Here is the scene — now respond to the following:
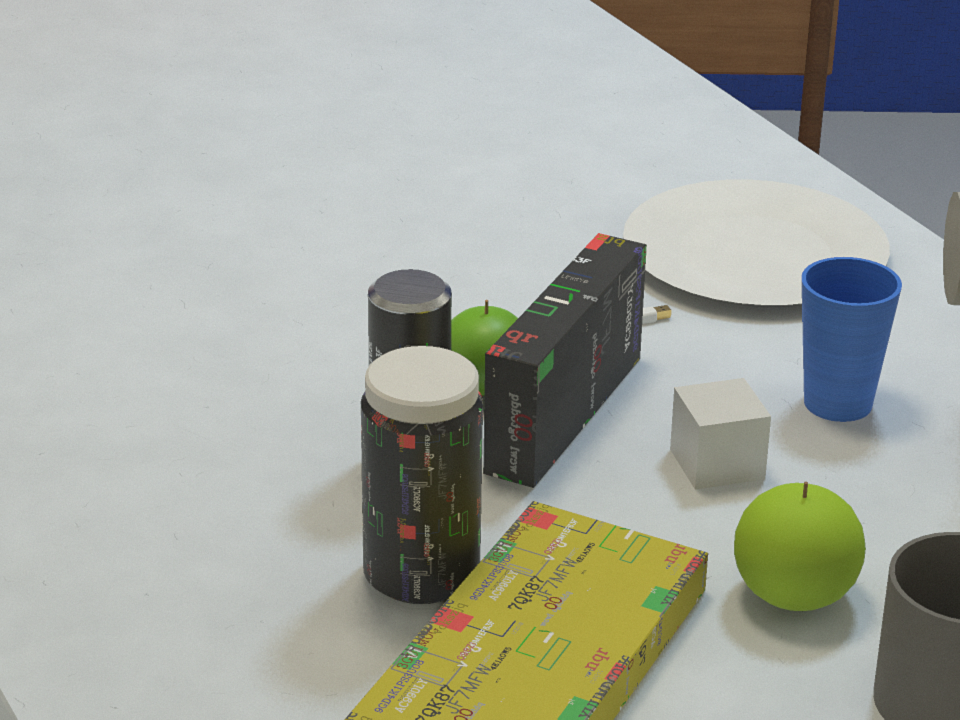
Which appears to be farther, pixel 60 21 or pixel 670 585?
pixel 60 21

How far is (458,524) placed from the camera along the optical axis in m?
1.374

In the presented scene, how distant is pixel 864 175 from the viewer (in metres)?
3.966

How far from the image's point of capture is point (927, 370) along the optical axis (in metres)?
1.643

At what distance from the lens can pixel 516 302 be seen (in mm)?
1718

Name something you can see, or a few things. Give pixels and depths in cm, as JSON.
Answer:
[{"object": "block", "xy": [720, 433], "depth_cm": 149.3}, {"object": "jar", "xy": [421, 473], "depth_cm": 134.6}]

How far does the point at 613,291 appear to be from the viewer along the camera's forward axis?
1561 mm

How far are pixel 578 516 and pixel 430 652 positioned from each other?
0.162 meters

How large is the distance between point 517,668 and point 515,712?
0.038 meters

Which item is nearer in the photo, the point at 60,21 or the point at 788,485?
the point at 788,485

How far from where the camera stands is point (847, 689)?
4.391 ft

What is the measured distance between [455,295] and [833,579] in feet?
1.513

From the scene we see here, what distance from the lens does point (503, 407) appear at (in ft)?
4.884

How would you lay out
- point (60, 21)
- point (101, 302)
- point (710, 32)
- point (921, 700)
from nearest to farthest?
point (921, 700) < point (101, 302) < point (60, 21) < point (710, 32)

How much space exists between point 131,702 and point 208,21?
0.986m

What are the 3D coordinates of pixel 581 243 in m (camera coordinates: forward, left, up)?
(1.798, -0.079, 0.090)

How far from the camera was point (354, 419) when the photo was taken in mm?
1578

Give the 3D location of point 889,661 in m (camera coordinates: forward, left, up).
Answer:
(1.297, -0.229, -0.168)
